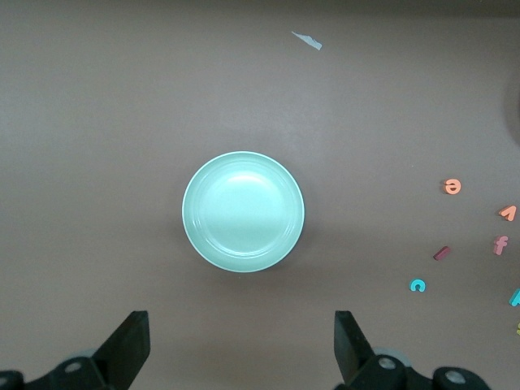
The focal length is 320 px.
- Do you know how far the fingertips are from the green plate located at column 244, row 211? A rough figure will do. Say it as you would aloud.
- thirty-six centimetres
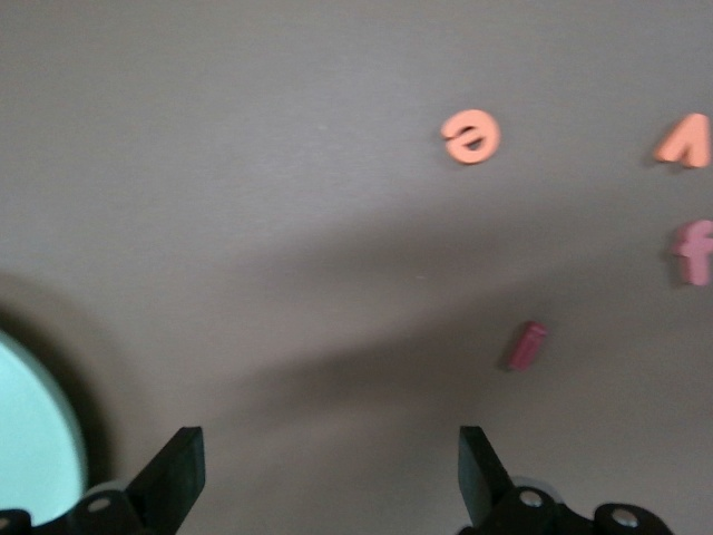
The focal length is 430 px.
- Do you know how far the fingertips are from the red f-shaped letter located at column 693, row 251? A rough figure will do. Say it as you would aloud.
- twenty centimetres
